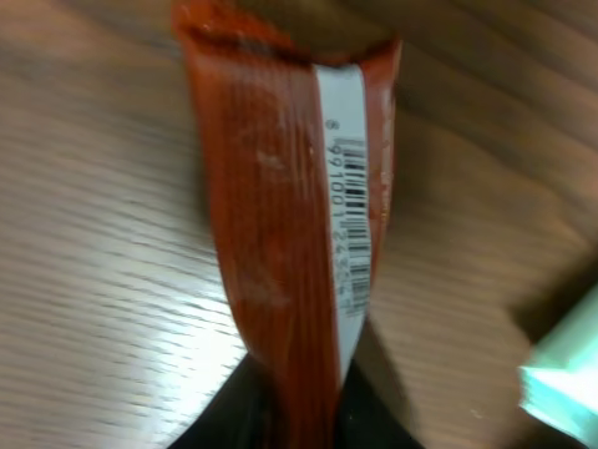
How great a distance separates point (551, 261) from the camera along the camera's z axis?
0.122m

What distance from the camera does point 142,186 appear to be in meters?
0.105

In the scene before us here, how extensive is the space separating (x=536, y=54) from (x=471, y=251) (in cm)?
5.5

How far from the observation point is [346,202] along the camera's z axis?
0.258ft

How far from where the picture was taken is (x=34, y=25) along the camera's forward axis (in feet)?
0.302

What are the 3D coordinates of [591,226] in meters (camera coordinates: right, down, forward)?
(0.086, 0.001, 0.120)

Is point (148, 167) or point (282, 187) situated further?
point (148, 167)

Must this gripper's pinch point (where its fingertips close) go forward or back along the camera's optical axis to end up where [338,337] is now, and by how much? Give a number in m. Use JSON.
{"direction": "back", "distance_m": 0.021}

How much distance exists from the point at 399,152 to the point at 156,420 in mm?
111

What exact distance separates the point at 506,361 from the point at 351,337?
8.4cm

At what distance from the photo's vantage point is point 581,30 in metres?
0.102

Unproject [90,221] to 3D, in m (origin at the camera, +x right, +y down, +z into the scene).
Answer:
(-0.056, -0.001, 0.107)

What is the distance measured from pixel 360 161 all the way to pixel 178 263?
61 millimetres

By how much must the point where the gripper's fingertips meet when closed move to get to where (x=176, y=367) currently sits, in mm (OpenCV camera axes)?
(-35, 10, 28)

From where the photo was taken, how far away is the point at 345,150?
7.9 cm

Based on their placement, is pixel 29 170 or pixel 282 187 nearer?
pixel 282 187

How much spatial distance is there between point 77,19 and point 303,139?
0.063m

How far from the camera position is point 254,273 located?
77 millimetres

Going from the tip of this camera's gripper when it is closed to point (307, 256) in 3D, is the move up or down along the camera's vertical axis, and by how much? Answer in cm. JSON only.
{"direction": "up", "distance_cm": 2.8}

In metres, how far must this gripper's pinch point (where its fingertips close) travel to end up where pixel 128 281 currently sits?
0.052

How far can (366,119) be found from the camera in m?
0.081

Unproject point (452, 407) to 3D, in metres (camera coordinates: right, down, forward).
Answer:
(0.052, 0.062, 0.137)

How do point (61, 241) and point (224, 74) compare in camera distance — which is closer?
point (224, 74)

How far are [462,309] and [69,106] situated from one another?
0.123m

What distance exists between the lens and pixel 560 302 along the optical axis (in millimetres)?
127
